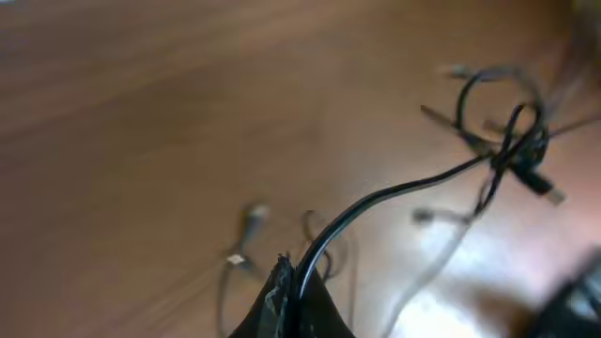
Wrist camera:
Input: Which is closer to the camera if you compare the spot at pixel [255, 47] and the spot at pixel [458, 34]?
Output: the spot at pixel [255, 47]
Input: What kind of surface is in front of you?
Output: It is a smooth, brown, slightly shiny surface that looks like a tabletop.
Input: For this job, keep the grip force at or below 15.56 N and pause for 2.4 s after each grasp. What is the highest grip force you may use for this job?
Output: The highest grip force I may use is 15.56 N.
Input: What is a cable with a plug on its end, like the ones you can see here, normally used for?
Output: It is normally used to connect devices so they can carry power or data.
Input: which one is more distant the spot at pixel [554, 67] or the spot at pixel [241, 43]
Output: the spot at pixel [554, 67]
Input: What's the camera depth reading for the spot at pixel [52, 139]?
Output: 33.9 cm
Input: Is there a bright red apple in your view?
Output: No, there is no bright red apple in view.
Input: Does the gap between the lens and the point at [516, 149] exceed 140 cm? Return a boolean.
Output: false
